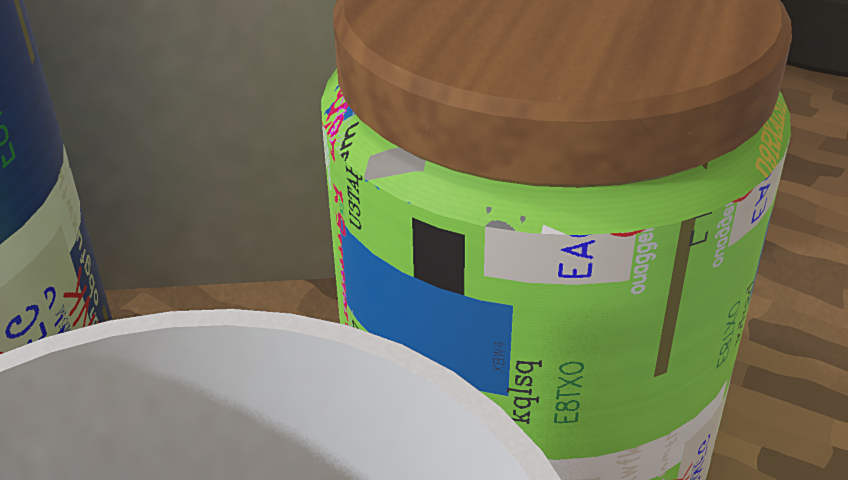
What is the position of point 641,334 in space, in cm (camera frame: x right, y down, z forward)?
(3.7, 1.6, 16.7)

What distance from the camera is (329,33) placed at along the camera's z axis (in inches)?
9.75

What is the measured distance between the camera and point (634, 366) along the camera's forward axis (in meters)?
0.171

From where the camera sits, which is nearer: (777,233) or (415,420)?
(415,420)

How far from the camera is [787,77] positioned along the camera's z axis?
0.390 metres

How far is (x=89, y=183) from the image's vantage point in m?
0.270

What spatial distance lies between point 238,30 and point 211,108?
0.024 meters

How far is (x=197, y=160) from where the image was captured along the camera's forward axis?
0.268 metres

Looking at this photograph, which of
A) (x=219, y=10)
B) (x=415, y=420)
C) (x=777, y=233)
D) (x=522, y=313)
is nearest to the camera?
(x=415, y=420)

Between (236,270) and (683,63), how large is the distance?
172mm

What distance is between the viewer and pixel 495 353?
169mm

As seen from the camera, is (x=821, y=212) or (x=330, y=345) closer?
(x=330, y=345)

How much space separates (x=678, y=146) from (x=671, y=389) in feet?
0.169

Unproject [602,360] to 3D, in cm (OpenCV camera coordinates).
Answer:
(3.0, 2.1, 16.8)

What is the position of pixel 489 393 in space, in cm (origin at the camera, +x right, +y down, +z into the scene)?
(1.2, 2.7, 17.5)

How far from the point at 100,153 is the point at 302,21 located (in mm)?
67

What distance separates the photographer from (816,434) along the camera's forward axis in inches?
9.63

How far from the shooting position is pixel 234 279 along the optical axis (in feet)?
0.963

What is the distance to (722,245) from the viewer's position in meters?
0.163

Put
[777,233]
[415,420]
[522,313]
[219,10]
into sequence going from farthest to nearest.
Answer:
[777,233]
[219,10]
[522,313]
[415,420]

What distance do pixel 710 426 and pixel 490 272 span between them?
0.237 feet

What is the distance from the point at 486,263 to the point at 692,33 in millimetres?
51
